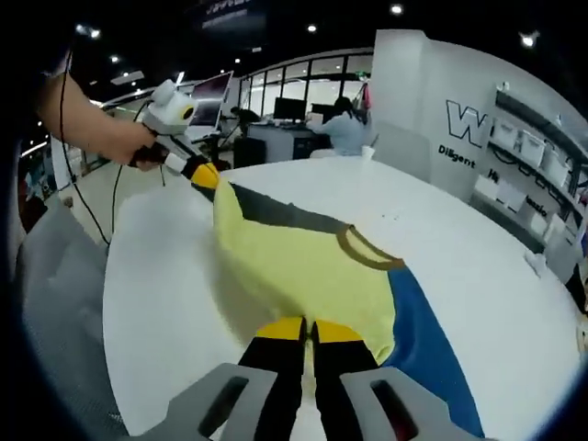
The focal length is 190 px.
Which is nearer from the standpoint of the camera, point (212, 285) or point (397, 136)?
point (212, 285)

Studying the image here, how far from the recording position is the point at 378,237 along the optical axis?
36.8 cm

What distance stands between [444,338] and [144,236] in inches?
21.06

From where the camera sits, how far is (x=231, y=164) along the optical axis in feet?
10.075

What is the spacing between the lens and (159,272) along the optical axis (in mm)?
231

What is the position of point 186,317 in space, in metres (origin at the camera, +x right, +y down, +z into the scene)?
(-0.144, 0.105, 0.185)

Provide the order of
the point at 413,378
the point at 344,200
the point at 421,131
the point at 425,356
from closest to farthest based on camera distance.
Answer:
1. the point at 413,378
2. the point at 425,356
3. the point at 344,200
4. the point at 421,131

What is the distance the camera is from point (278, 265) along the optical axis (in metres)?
0.269

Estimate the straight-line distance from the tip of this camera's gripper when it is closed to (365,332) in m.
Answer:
0.105

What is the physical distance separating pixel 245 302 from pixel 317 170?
0.575 meters

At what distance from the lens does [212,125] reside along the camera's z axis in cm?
57.0

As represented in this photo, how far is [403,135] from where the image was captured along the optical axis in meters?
1.030

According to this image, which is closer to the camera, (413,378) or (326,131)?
(413,378)

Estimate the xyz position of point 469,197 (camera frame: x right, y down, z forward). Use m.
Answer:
(2.016, -0.395, 1.738)

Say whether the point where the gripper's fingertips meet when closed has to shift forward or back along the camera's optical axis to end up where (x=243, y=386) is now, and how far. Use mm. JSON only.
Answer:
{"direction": "back", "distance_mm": 77}

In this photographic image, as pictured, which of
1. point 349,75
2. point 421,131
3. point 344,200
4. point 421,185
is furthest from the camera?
point 349,75

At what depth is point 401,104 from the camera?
1.892m

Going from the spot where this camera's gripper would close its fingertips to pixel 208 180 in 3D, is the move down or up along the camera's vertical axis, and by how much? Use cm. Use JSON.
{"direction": "up", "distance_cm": 12.7}

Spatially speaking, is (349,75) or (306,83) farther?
(306,83)

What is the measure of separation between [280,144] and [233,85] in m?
4.608

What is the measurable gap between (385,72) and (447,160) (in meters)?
1.438

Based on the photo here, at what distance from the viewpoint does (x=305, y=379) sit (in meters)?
0.146

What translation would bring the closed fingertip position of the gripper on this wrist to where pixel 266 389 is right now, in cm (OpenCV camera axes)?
(-2.4, -0.3, -8.0)

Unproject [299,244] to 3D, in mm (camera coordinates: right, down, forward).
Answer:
(-8, 24, 319)

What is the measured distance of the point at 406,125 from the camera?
1991mm

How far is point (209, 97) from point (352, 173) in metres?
0.658

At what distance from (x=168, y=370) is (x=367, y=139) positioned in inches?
97.79
